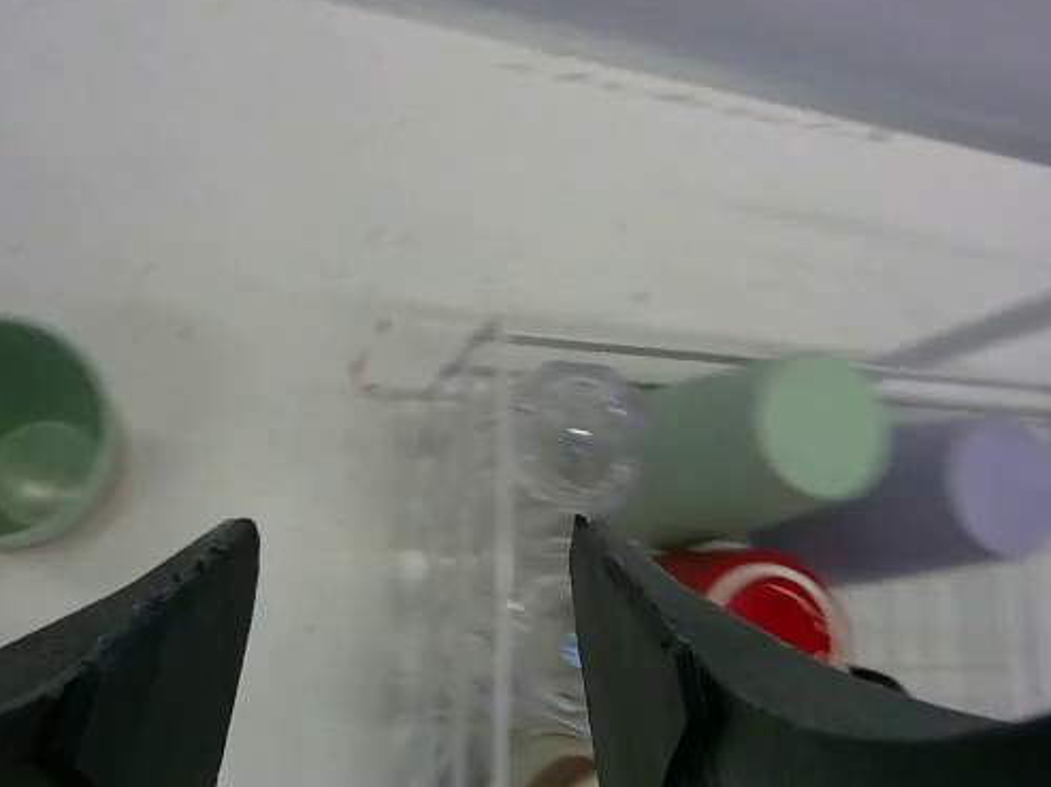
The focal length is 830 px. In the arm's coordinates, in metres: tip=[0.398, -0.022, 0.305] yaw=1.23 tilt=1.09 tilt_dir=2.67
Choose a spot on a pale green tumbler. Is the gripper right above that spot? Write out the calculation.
Pale green tumbler: at (760, 444)
Going straight down, the gripper lands at: (297, 610)
Error right in the image ≈ 0.165 m
Error up in the image ≈ 0.061 m
Image right, in the arm's axes = (cos(yaw), sin(yaw)) = (cos(1.23), sin(1.23)) = (0.334, 0.942)
Image up, in the arm's axes = (-sin(yaw), cos(yaw)) = (-0.942, 0.334)
Move = error right × image right + error up × image up = 0.165 × (0.334, 0.942) + 0.061 × (-0.942, 0.334) = (-0.002, 0.176) m
New position = tip + move = (0.398, -0.022) + (-0.002, 0.176) = (0.396, 0.154) m
Length of the move = √((-0.002)² + 0.176²) = 0.176 m
Lined up (within 0.02 m)? 0.176 ≥ 0.02, so no
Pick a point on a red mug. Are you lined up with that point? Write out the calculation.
Red mug: at (764, 587)
Going straight down, the gripper lands at: (297, 610)
Error right in the image ≈ 0.185 m
Error up in the image ≈ 0.007 m
Image right, in the arm's axes = (cos(yaw), sin(yaw)) = (cos(1.23), sin(1.23)) = (0.334, 0.942)
Image up, in the arm's axes = (-sin(yaw), cos(yaw)) = (-0.942, 0.334)
Move = error right × image right + error up × image up = 0.185 × (0.334, 0.942) + 0.007 × (-0.942, 0.334) = (0.055, 0.177) m
New position = tip + move = (0.398, -0.022) + (0.055, 0.177) = (0.453, 0.155) m
Length of the move = √(0.055² + 0.177²) = 0.185 m
Lined up (within 0.02 m)? 0.185 ≥ 0.02, so no
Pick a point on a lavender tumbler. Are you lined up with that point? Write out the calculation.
Lavender tumbler: at (973, 491)
Going straight down, the gripper lands at: (297, 610)
Error right in the image ≈ 0.259 m
Error up in the image ≈ 0.044 m
Image right, in the arm's axes = (cos(yaw), sin(yaw)) = (cos(1.23), sin(1.23)) = (0.334, 0.942)
Image up, in the arm's axes = (-sin(yaw), cos(yaw)) = (-0.942, 0.334)
Move = error right × image right + error up × image up = 0.259 × (0.334, 0.942) + 0.044 × (-0.942, 0.334) = (0.045, 0.259) m
New position = tip + move = (0.398, -0.022) + (0.045, 0.259) = (0.443, 0.237) m
Length of the move = √(0.045² + 0.259²) = 0.263 m
Lined up (within 0.02 m)? 0.263 ≥ 0.02, so no
